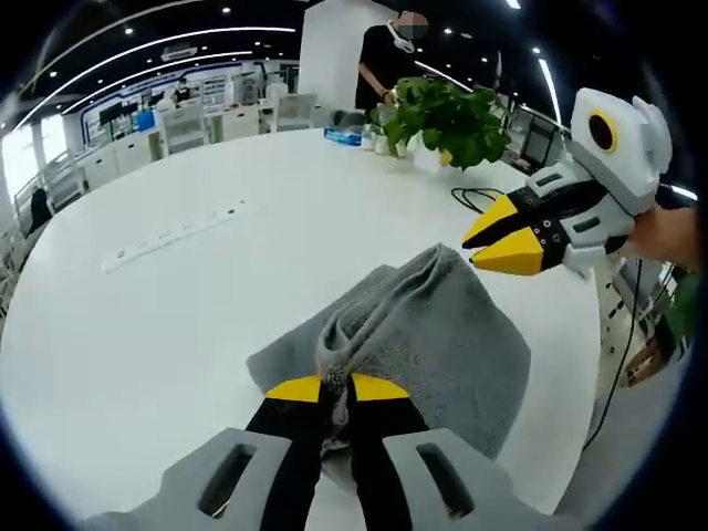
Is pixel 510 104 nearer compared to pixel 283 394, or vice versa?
pixel 283 394

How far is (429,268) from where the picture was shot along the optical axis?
0.171 metres

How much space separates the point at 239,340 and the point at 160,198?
40.9 cm

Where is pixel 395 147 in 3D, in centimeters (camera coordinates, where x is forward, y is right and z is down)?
(54.0, 12.6, -31.6)

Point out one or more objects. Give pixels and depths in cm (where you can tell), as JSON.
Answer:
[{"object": "white table", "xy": [166, 322], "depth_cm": 18.1}, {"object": "grey towel", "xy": [443, 331]}, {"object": "blue pack", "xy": [342, 134], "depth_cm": 71.5}, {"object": "person", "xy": [387, 55]}, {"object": "potted plant", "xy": [449, 105], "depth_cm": 41.4}, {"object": "black cable", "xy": [455, 191]}]

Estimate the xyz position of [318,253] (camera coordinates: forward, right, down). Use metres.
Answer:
(0.284, -0.035, -0.019)

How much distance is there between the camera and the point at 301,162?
1.772ft

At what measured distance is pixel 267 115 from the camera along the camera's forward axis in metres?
2.047

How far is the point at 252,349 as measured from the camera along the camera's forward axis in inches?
7.10

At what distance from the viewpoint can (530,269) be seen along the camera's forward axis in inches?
4.66

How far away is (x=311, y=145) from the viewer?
0.678m

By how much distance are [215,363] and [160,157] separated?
102.99 inches

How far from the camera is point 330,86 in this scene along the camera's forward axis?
2.367 meters

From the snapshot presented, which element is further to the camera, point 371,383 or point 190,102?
point 190,102

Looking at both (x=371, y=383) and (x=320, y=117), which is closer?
(x=371, y=383)

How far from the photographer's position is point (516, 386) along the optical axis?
138 millimetres

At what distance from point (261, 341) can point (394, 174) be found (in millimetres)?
504

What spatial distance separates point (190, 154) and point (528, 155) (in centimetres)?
721.4
